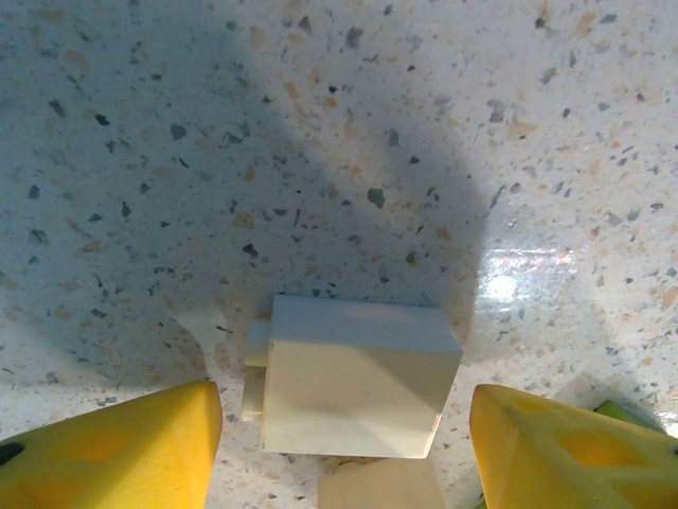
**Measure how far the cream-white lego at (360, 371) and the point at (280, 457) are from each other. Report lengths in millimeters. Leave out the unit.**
50

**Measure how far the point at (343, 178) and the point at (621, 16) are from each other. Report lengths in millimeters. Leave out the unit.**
55

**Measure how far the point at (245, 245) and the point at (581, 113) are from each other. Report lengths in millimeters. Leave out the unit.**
70

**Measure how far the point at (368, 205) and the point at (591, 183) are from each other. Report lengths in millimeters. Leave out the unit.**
46

